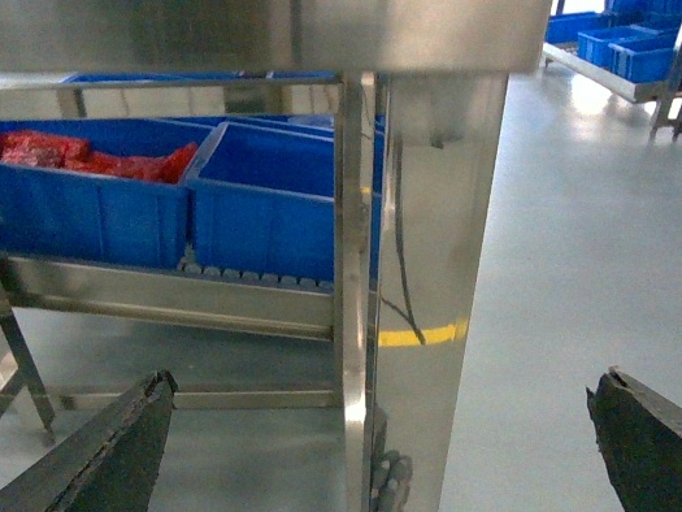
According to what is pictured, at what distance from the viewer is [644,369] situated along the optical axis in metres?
1.183

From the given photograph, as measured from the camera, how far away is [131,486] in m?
0.086

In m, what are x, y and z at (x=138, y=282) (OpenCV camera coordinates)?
(-0.355, 0.047, 0.906)

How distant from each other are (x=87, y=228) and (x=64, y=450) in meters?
0.930

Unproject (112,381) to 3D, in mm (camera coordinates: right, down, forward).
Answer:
(-487, 268, 1095)

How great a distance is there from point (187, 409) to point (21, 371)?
312mm

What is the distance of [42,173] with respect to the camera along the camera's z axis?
0.852 m

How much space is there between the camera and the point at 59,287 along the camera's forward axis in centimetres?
91.3

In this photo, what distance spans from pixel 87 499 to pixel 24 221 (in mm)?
982

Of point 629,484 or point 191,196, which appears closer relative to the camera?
point 629,484

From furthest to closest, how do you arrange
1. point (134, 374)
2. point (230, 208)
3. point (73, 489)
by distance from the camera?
point (134, 374), point (230, 208), point (73, 489)

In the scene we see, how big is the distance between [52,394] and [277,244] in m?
0.513

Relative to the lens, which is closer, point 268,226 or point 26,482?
point 26,482

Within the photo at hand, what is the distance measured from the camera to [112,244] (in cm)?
93.1

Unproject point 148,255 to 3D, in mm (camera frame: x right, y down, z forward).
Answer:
(-350, 0, 942)

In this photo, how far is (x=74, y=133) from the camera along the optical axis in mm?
1148

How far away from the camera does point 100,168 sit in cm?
107.6

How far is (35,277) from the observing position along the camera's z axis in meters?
0.900

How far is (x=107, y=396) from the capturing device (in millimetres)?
975

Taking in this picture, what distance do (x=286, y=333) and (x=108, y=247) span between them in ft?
1.171

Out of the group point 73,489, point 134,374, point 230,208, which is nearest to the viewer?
point 73,489

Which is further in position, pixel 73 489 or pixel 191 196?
pixel 191 196

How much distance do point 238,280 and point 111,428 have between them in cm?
85.9
